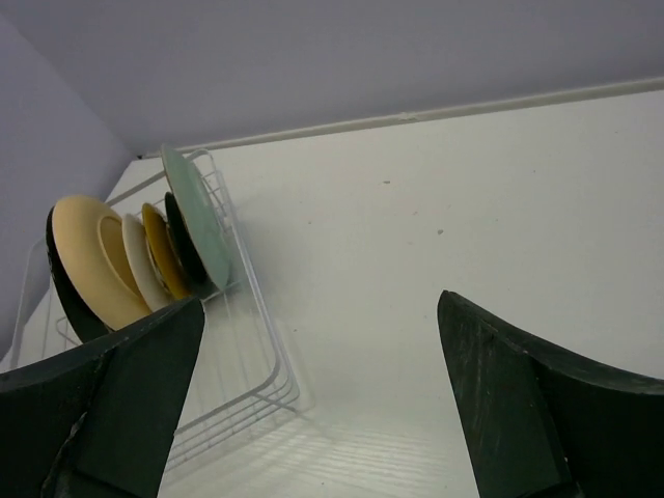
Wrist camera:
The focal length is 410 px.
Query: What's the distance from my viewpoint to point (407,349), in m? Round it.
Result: In camera coordinates, point (407,349) has a depth of 0.45 metres.
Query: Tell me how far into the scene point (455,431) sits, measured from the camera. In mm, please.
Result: The estimated depth of point (455,431) from the camera is 383 millimetres.
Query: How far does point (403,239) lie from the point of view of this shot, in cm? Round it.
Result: Relative to the camera, point (403,239) sits at a depth of 53 centimetres.
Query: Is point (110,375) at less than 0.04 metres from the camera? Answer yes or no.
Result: no
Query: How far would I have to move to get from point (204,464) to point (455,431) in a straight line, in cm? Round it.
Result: Point (204,464) and point (455,431) are 27 centimetres apart.
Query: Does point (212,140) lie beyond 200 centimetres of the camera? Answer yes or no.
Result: no
